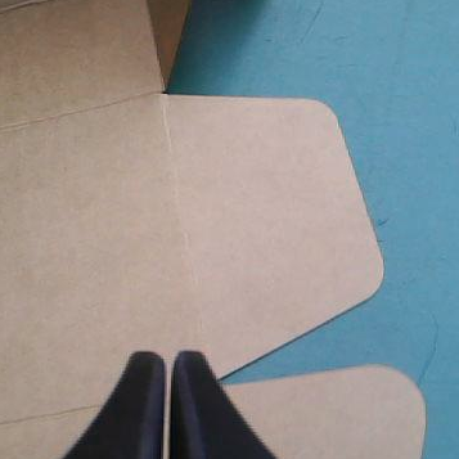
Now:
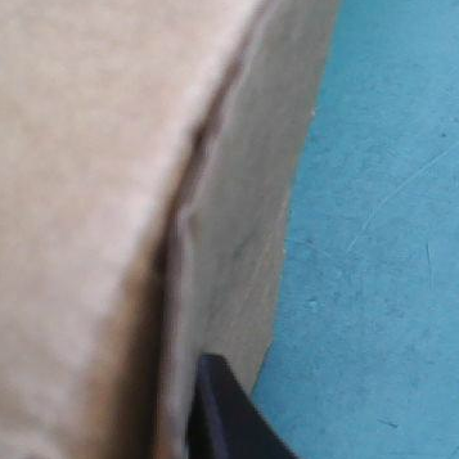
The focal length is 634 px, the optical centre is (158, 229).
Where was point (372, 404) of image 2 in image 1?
[256, 34]
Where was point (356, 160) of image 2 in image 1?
out of view
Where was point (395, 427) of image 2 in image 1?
[270, 40]
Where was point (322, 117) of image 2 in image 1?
out of view
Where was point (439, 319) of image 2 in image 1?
out of view
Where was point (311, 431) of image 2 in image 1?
[228, 55]
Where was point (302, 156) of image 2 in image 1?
out of view
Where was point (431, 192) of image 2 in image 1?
out of view
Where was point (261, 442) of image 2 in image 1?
on the gripper
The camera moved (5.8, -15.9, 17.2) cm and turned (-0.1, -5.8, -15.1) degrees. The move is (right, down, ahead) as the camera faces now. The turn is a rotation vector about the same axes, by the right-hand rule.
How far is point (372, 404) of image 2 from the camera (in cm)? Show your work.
Same point in image 1: (256, 34)
Lens distortion: small
With the camera's turn undone = (256, 34) rotated by (0.1, 5.8, 15.1) degrees = (372, 70)
Shift in y = 70 - 404 = -334 px
Pixels from centre = 70 - 229 = -159 px
Depth = (focal length * move down - pixels from centre * move ahead) / shift = (634 * (-15.9) - (-159) * 17.2) / (-334) = (-10080.6 - (-2734.8)) / (-334) = -7345.8 / (-334) = 22.0 cm
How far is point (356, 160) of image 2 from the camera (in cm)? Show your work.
Same point in image 1: out of view, so can't triangulate
Depth: about 26.3 cm
